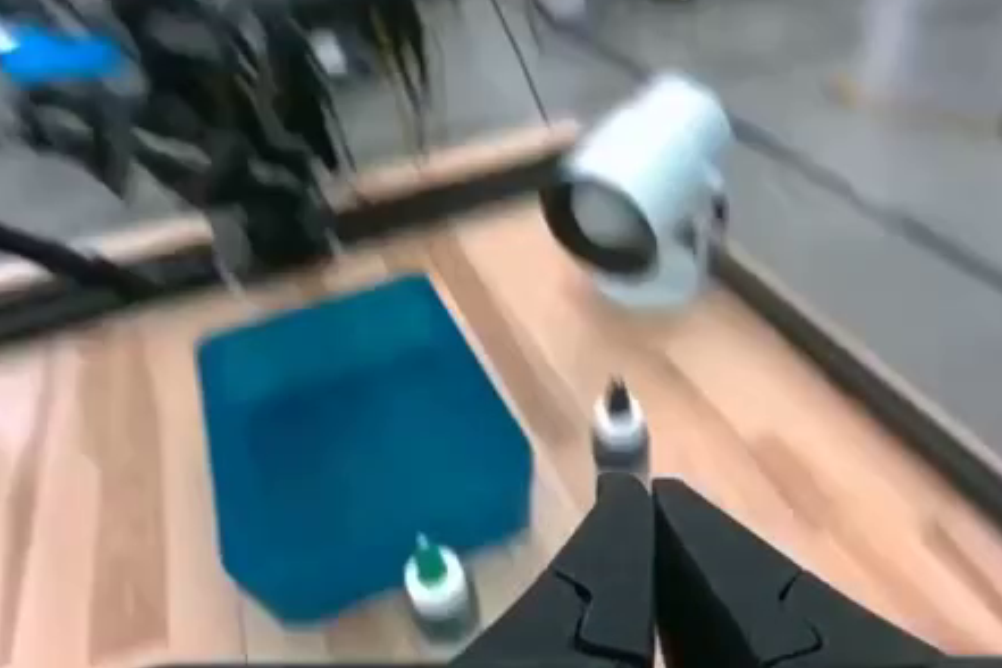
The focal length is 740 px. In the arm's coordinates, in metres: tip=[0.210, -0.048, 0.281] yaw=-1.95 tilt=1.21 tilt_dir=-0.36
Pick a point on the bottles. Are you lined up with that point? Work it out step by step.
Bottles: at (621, 437)
Spot straight below the gripper: below the image
Gap right in the image ~ 0.004 m
Gap up in the image ~ 0.222 m
Image right, in the arm's axes = (cos(yaw), sin(yaw)) = (cos(-1.95), sin(-1.95)) = (-0.370, -0.929)
Image up, in the arm's axes = (-sin(yaw), cos(yaw)) = (0.929, -0.370)
Move = gap right * image right + gap up * image up = 0.004 * (-0.370, -0.929) + 0.222 * (0.929, -0.370) = (0.205, -0.086) m
New position = tip + move = (0.210, -0.048) + (0.205, -0.086) = (0.415, -0.134) m
Distance to move = sqrt(0.205**2 + (-0.086)**2) = 0.222 m
Lined up (within 0.02 m)? 0.222 >= 0.02, so no
